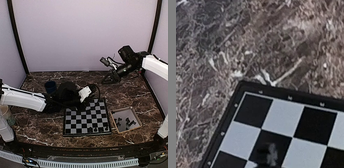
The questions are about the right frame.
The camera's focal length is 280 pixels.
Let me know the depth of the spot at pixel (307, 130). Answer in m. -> 0.238
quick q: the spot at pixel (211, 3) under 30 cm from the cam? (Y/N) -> N
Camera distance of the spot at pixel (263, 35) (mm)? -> 338
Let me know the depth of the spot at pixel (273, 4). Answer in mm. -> 362
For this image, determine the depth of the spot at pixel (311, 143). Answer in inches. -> 9.1
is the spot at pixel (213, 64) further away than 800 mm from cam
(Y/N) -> N
